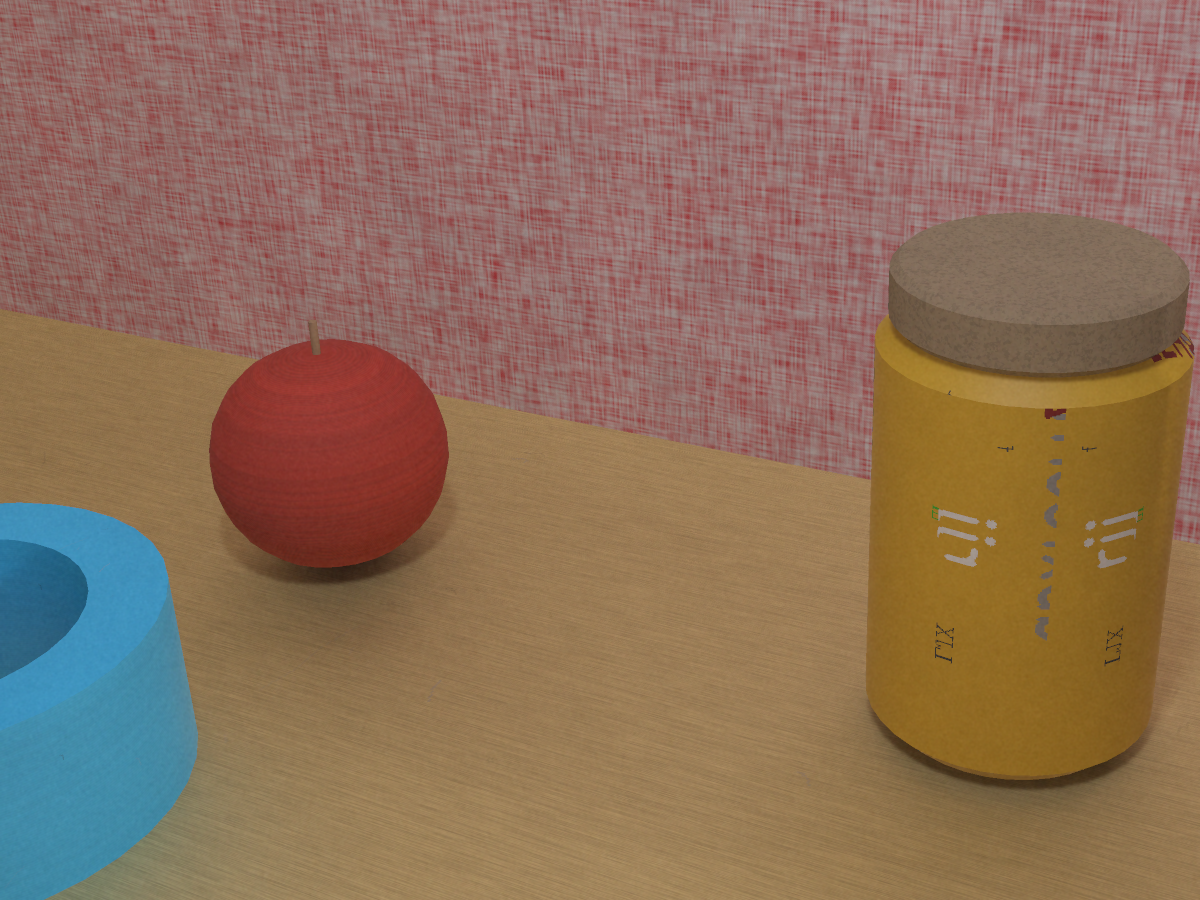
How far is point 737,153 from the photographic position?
2.339ft

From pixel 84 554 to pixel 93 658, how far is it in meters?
0.050

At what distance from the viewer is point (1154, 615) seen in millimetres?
407

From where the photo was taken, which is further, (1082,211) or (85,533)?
(1082,211)

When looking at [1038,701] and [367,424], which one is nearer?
[1038,701]

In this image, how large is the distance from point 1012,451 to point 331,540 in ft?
0.683

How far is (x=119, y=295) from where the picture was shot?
926 millimetres

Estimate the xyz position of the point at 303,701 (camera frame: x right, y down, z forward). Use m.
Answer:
(-0.079, 0.067, 0.463)

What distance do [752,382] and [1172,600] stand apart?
29.6 cm

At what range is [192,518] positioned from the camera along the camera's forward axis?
556 mm

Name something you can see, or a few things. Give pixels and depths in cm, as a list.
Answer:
- jar (1024, 489): 37.7 cm

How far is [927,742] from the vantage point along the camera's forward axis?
1.375 ft

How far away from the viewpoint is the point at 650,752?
0.436 metres

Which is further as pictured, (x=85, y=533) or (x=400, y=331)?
(x=400, y=331)

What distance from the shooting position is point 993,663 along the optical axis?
1.309ft

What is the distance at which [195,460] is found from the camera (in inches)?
23.34

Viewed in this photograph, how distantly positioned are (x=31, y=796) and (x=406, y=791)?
0.293ft

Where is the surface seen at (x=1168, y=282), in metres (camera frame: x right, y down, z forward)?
(0.123, -0.036, 0.373)
